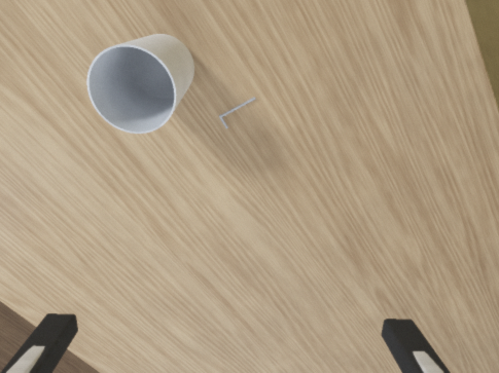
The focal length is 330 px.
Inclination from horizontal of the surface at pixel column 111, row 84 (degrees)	89
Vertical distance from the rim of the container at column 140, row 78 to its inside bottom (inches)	3.3
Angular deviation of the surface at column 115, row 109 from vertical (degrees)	0
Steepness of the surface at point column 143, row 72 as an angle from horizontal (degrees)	0
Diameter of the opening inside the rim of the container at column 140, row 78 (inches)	2.1
